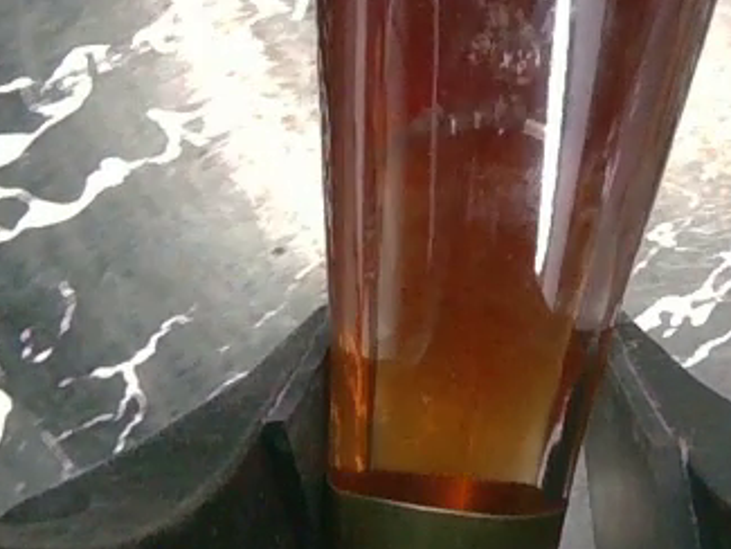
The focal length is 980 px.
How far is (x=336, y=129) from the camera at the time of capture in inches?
4.81

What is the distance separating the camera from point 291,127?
0.767 ft

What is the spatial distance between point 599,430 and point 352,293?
0.113 ft

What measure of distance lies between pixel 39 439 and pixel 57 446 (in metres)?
0.017

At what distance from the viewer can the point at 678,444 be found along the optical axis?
0.086 m

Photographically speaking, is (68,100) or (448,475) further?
(68,100)

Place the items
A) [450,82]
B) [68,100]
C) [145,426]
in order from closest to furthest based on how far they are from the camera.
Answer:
[450,82] < [68,100] < [145,426]

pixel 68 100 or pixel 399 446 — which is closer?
pixel 399 446

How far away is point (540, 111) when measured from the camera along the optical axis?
0.109 m

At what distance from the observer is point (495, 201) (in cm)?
11.2

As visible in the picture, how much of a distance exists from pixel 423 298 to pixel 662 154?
3.6cm

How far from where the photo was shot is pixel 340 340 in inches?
4.79

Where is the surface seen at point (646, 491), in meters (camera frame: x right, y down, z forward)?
(0.025, 0.019, 0.085)

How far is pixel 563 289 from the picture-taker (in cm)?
11.7

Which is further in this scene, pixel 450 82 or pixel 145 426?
pixel 145 426

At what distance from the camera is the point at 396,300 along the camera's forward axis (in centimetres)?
11.8

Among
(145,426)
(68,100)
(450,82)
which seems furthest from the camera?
(145,426)

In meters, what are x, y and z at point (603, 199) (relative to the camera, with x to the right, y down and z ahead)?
(0.029, -0.009, 0.115)

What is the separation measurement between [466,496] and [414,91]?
4.9cm

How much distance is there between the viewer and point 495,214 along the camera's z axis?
113 millimetres

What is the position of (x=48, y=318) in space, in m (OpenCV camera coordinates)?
(-0.078, 0.010, 0.255)

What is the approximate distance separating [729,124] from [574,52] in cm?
13.4

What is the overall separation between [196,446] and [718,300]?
0.181 meters
